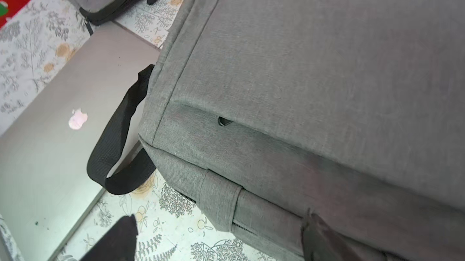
(1) Say the silver laptop is blown leftward. Does it drift toward the edge or the middle of the image?
Solution: the edge
(2) Swiping the silver laptop away from the gripper: right or left, from the camera's view?
Solution: left
